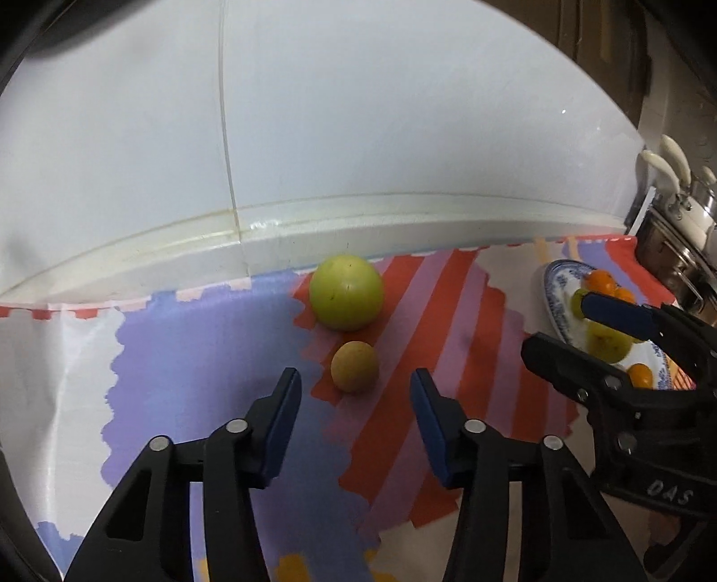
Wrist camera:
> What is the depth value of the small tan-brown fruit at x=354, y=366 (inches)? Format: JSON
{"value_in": 5.6}
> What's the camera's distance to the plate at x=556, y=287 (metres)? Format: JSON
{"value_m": 0.223}
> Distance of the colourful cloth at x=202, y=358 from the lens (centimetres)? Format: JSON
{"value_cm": 15.6}
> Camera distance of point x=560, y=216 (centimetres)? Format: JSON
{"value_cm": 27.5}
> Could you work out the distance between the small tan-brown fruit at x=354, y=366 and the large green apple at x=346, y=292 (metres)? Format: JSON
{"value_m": 0.044}
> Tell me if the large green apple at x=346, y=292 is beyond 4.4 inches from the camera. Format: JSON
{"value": true}
